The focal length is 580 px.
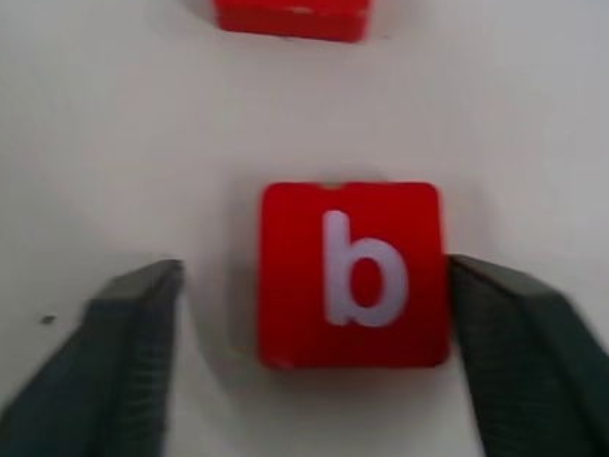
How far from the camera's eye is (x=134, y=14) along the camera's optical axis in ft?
0.42

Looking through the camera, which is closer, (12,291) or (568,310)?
(568,310)

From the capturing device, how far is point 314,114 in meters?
0.12

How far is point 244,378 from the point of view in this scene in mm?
111

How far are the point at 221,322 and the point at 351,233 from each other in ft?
0.10

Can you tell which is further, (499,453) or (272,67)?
(272,67)

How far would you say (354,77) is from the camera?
12.5cm

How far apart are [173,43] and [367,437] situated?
9.2cm

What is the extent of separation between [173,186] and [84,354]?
2.22 inches

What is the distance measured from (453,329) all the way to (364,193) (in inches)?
1.13

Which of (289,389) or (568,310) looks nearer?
(568,310)

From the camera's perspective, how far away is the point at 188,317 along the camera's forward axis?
11.3cm

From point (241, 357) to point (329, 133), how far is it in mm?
49

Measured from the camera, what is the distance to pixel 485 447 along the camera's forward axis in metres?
0.09

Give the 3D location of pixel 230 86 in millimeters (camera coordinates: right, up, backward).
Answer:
(-16, 31, -125)

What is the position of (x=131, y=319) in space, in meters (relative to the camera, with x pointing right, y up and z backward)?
(-0.023, -0.012, -0.076)

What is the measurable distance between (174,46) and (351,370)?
7.9cm

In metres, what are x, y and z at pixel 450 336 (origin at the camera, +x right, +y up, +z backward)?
(0.026, -0.019, -0.103)

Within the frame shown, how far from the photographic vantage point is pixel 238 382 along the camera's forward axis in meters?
0.11

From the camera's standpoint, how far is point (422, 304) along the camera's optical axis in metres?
0.10

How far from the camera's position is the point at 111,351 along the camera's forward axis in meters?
0.07
